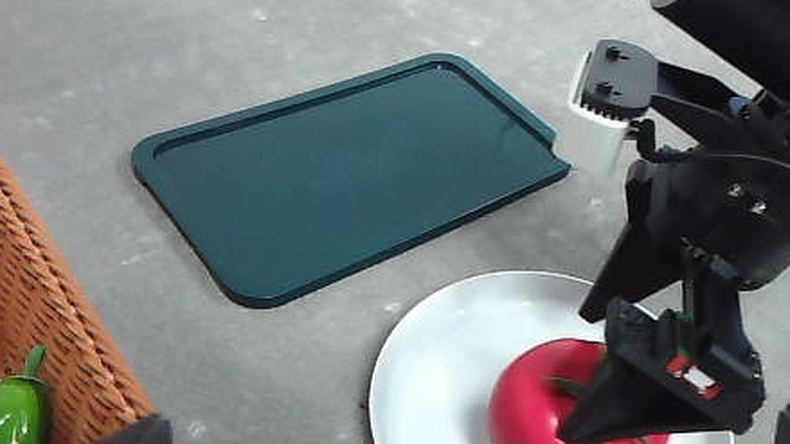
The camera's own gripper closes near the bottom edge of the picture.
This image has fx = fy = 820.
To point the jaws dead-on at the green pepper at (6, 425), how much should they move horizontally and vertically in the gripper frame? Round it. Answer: left: 20cm, down: 12cm
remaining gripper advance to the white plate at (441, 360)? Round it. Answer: approx. 29cm
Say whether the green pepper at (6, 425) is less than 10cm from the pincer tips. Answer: no
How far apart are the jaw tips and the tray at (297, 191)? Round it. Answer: approx. 43cm
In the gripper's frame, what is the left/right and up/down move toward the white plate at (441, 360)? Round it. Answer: left: 2cm, down: 15cm
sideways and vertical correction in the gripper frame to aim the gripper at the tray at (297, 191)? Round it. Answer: left: 12cm, down: 9cm
